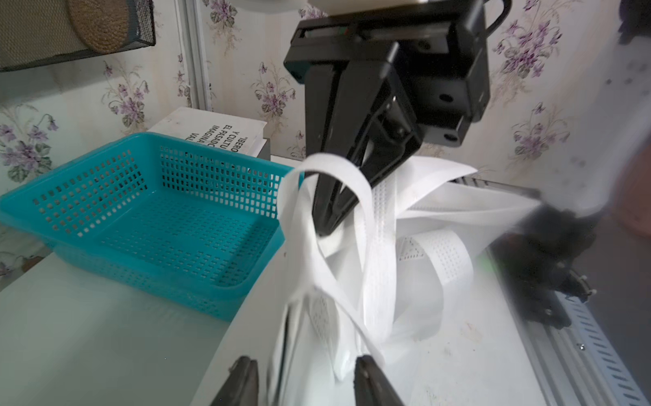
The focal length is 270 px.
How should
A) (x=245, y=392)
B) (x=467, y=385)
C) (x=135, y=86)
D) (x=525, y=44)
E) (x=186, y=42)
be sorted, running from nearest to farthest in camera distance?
1. (x=245, y=392)
2. (x=467, y=385)
3. (x=135, y=86)
4. (x=525, y=44)
5. (x=186, y=42)

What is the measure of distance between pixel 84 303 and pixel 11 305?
85 millimetres

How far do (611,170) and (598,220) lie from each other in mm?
71

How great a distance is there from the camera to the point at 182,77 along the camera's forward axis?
27.73 inches

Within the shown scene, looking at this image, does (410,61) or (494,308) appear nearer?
(410,61)

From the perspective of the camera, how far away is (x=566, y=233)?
0.417 metres

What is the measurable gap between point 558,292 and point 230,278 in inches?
21.42

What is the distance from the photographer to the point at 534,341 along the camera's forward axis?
15.84 inches

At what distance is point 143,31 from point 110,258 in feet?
1.246

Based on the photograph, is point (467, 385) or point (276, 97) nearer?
point (467, 385)

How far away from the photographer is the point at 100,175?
42.5 centimetres

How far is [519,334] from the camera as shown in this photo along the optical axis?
0.409 metres

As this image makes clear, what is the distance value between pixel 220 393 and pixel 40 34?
0.449 m

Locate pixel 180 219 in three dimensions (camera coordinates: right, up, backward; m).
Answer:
(-0.263, -0.028, -0.478)

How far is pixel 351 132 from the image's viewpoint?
130 mm

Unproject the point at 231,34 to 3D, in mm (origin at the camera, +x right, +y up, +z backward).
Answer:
(-238, 396, -687)

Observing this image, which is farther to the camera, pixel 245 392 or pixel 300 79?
pixel 300 79

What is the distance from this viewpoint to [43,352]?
28.4 cm

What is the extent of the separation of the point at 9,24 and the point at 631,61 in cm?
65.7

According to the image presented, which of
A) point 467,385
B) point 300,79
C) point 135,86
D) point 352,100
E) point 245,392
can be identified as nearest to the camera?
point 245,392

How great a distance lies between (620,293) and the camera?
506 mm

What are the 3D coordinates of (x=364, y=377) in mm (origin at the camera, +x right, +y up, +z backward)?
(11, -49, -81)

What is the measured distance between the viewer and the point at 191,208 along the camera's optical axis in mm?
505
